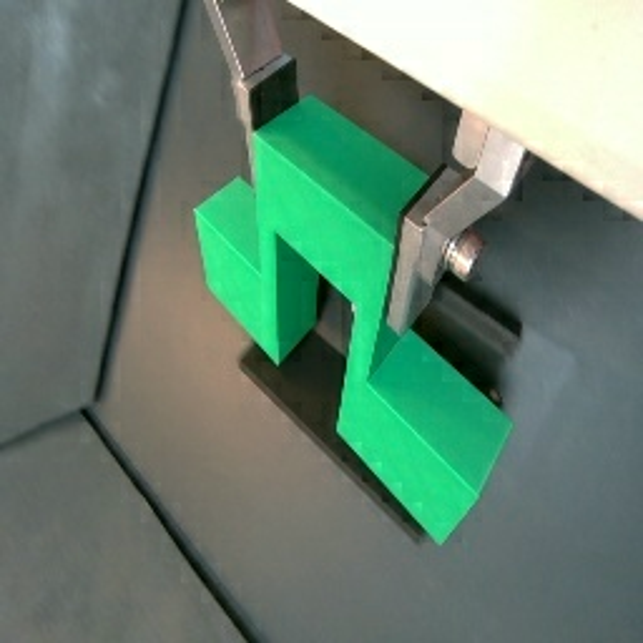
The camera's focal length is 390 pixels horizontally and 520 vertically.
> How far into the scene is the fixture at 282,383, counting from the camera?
0.218 m
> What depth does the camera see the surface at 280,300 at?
0.186 m
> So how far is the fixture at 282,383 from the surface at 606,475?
0.159 m
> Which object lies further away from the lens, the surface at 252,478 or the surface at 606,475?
the surface at 252,478
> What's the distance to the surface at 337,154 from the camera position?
0.136 m
